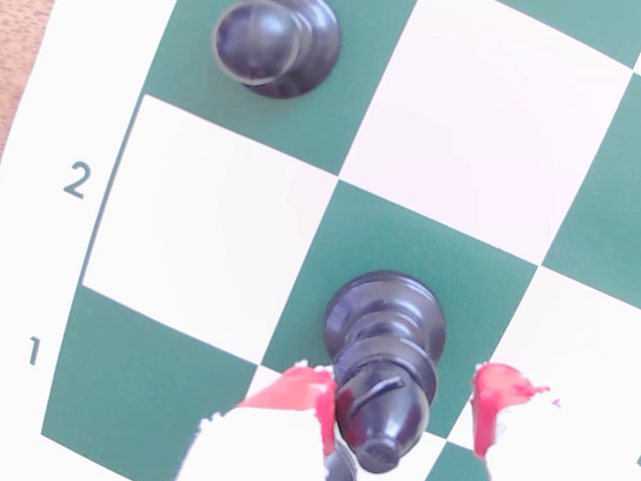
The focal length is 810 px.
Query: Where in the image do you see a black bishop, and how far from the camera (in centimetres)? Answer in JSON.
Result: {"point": [383, 362], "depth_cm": 10.8}
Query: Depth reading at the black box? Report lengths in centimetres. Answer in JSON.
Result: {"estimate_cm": null}
